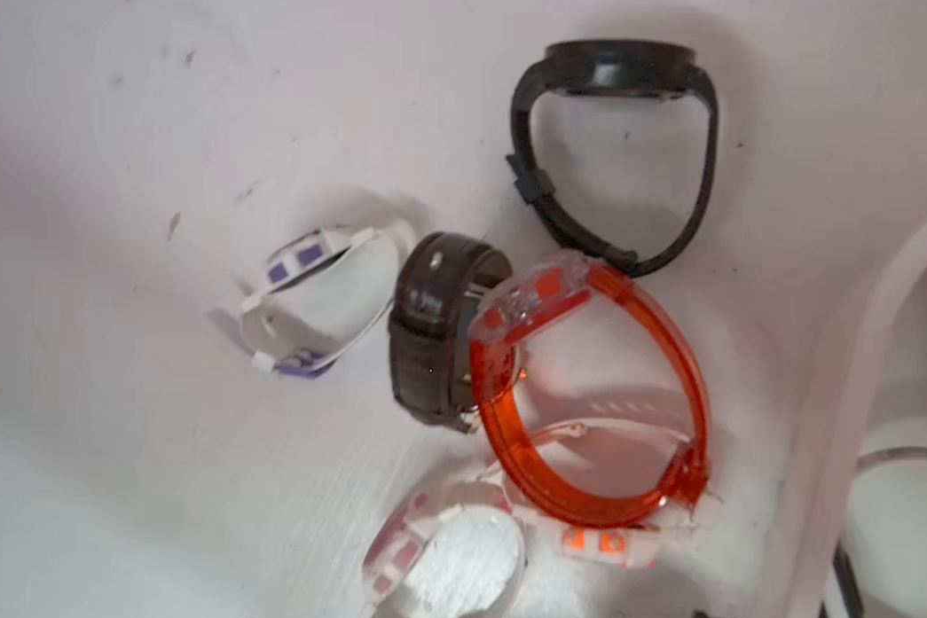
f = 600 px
Can the hand, opened 10 centimeters, get around the orange watch?
1) Yes
2) No
1

